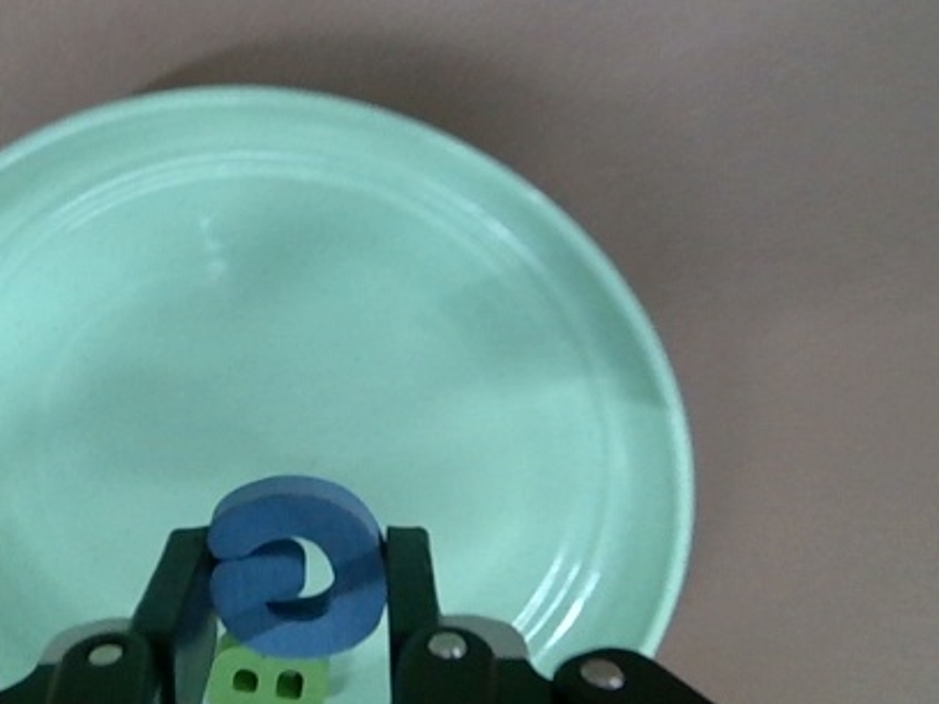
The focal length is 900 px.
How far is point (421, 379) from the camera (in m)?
0.22
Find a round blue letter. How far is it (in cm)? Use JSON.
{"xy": [296, 566], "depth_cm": 14.9}
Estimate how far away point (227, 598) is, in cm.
15.0
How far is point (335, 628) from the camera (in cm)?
15.1
